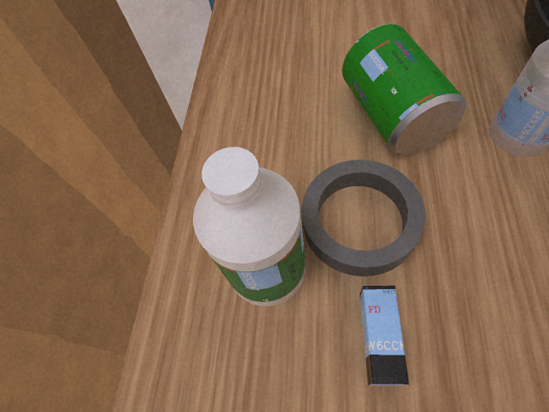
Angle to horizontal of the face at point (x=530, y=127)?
About 90°

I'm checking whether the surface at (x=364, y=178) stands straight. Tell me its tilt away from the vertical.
About 0°

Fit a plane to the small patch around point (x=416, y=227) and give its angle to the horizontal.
About 0°

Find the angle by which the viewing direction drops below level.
About 61°

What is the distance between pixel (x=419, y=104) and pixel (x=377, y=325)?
About 18 cm

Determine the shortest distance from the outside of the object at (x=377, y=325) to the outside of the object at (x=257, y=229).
About 5 cm

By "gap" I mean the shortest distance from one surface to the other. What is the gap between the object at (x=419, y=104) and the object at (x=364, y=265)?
About 2 cm

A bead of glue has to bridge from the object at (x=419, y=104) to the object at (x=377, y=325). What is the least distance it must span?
About 13 cm

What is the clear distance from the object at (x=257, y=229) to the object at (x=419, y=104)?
About 12 cm

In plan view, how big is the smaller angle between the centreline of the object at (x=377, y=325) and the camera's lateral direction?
About 89°

